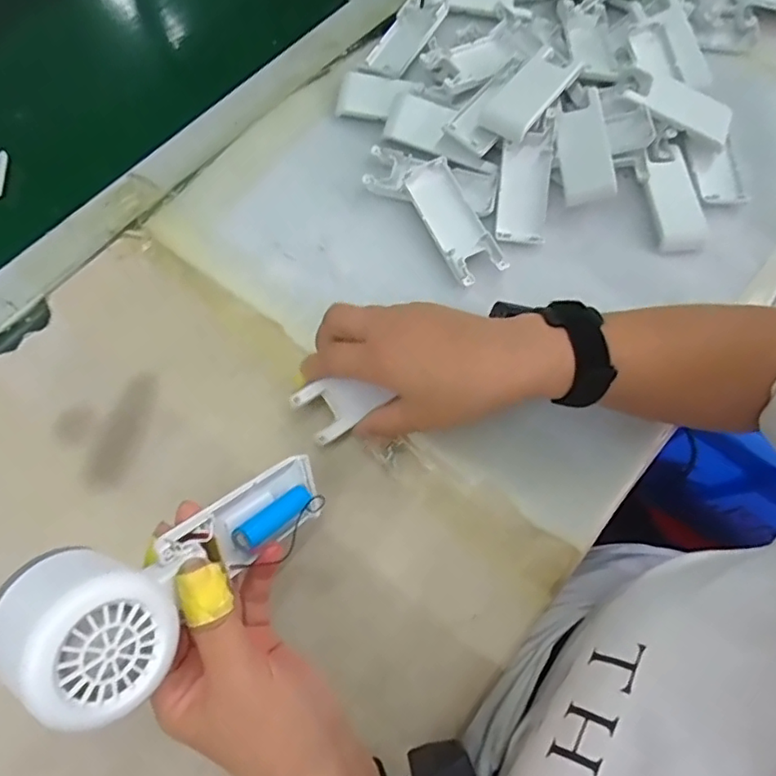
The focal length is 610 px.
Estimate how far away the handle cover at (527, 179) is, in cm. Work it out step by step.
Edges: (532, 130), (519, 244)
Actual size ≈ 9.0 cm
Size in pixels = √((532 − 519)² + (244 − 130)²) = 115 px
Distance from the camera = focal length × actual size / size in pixels = 610 × 9.0 / 115 = 47.7 cm
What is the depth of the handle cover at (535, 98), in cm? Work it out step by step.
Edges: (574, 60), (504, 139)
Actual size ≈ 8.4 cm
Size in pixels = √((574 − 504)² + (139 − 60)²) = 106 px
Distance from the camera = focal length × actual size / size in pixels = 610 × 8.4 / 106 = 48.3 cm
